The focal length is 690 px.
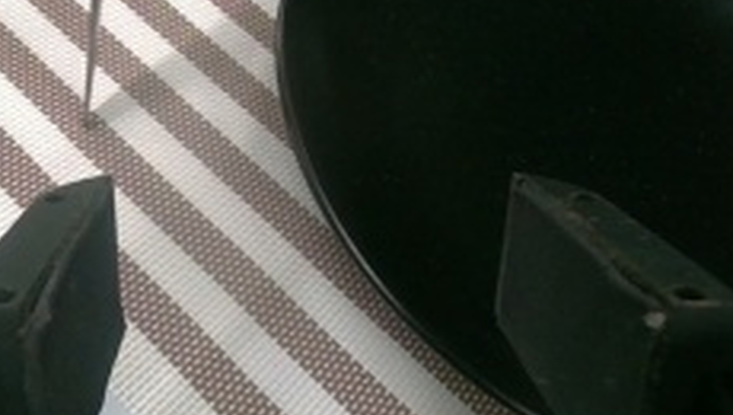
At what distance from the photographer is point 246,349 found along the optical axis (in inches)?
6.63

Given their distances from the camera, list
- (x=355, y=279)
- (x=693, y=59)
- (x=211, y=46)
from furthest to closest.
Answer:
(x=693, y=59)
(x=211, y=46)
(x=355, y=279)

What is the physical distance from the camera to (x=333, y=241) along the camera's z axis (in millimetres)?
190

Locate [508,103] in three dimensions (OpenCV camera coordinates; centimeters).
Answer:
(4.3, -3.3, 22.6)

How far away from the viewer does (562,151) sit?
0.732 ft

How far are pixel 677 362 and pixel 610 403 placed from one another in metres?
0.01

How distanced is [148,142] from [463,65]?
103 millimetres

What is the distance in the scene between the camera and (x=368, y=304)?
18.5 cm

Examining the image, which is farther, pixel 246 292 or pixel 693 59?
pixel 693 59

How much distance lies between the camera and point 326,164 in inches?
6.80

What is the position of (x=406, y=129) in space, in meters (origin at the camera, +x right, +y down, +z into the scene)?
(0.011, -0.023, 0.206)

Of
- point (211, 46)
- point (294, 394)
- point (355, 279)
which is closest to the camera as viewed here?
point (294, 394)

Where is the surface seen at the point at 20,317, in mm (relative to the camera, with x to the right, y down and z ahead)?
(-34, 11, 64)

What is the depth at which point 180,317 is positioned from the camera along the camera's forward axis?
16.6cm

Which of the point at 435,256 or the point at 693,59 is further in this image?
the point at 693,59

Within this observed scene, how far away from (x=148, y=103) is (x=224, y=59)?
0.03 m

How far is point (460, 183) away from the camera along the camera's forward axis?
20.4 cm

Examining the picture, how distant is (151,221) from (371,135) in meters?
0.07

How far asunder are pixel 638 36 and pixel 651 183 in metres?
0.06

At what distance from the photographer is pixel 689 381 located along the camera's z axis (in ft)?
0.25

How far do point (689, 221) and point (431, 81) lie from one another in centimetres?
8.7

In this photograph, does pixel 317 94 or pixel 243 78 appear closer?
pixel 317 94

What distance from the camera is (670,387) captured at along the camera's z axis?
7.6 cm
